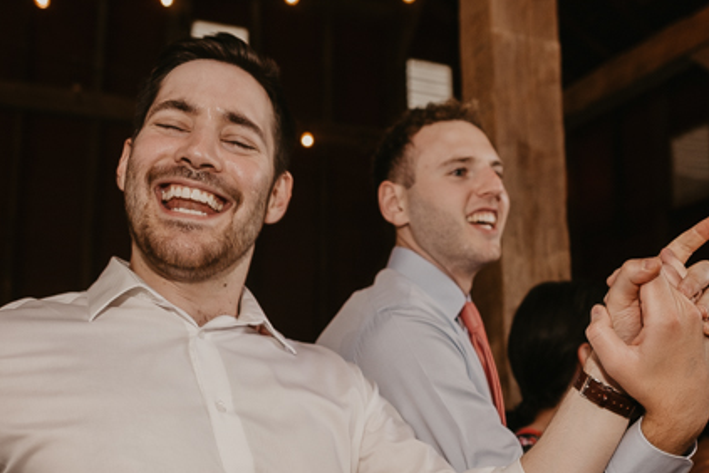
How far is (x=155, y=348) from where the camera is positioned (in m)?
1.12

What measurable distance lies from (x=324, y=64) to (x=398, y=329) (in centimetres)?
840

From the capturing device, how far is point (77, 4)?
345 inches

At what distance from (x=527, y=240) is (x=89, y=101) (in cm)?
737

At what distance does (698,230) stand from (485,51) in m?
1.43

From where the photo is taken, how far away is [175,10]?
883cm

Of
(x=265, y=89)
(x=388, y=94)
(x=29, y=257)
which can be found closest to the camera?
(x=265, y=89)

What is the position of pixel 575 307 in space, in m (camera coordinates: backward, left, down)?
(-1.75, -0.53, 0.17)

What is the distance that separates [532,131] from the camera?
221 centimetres

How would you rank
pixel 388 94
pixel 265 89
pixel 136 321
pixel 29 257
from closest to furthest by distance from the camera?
pixel 136 321
pixel 265 89
pixel 29 257
pixel 388 94

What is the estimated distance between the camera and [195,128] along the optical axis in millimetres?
1313

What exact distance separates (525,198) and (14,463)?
5.11ft

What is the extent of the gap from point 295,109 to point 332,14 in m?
1.50

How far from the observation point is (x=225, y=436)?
1.05 metres

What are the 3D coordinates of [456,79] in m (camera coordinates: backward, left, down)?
(-10.32, -1.41, -2.11)

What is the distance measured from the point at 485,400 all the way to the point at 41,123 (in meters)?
8.10

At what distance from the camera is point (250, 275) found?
8.57 meters

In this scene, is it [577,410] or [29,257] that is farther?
[29,257]

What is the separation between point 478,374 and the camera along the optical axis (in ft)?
4.99

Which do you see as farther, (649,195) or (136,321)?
(649,195)

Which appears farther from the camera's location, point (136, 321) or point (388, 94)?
point (388, 94)

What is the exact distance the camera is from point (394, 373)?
4.75ft

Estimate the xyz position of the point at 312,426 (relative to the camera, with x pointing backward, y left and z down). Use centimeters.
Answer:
(-112, 6, 29)
